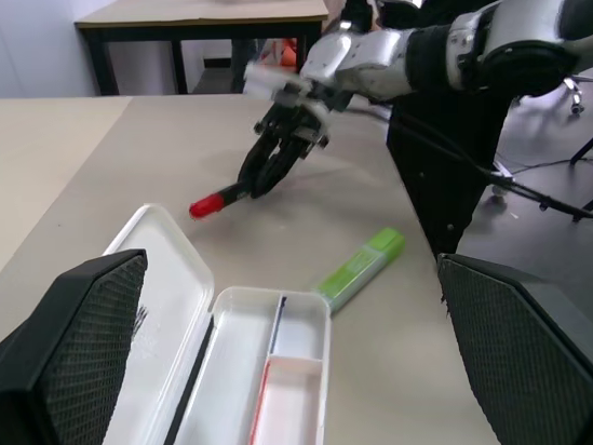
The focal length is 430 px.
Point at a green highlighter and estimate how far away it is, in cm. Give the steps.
Pixel: (376, 254)
Opposite edges: (352, 257), (371, 278)
Size in the image = √((371 - 352)² + (278 - 257)²) = 28 px
True size ≈ 2.3 cm
Distance = focal length · true size / size in the image = 430 · 2.3 / 28 = 35.3 cm
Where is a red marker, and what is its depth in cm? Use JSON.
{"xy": [215, 202], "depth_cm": 40.4}
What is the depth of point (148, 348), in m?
0.256
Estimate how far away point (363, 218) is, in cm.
41.9
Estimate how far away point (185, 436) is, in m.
0.248
